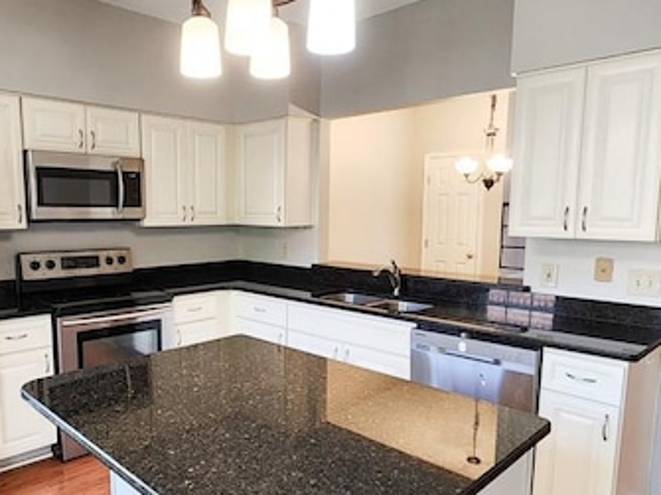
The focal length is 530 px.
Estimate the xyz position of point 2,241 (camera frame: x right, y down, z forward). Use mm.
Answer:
(-1969, -34, 2935)

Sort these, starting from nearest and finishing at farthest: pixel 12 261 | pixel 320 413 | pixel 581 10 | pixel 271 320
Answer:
pixel 320 413 → pixel 581 10 → pixel 12 261 → pixel 271 320

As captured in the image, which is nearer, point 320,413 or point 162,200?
point 320,413

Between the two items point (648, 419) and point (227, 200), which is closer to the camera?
point (648, 419)

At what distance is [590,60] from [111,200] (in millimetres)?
2684

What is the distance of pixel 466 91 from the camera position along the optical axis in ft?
10.6

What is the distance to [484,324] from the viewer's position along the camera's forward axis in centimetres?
265

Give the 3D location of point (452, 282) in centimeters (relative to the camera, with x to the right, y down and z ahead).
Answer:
(71, 22, 326)

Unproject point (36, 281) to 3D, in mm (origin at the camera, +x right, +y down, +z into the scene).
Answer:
(-1814, 207, 3026)

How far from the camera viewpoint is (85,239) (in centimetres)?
332

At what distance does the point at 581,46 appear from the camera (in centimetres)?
246

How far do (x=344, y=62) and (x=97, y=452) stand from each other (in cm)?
321

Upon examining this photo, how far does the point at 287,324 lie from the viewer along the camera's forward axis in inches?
135

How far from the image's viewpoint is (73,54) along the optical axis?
309 centimetres

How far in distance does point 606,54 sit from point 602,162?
45 cm

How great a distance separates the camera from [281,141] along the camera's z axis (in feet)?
12.2

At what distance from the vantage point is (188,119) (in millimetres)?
3713

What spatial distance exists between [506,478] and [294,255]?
2824 mm

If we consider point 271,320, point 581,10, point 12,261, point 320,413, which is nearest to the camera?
point 320,413

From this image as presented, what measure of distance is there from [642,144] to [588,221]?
371 mm

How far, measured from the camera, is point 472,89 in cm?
319

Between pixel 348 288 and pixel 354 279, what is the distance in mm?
81

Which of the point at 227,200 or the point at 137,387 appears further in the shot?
the point at 227,200
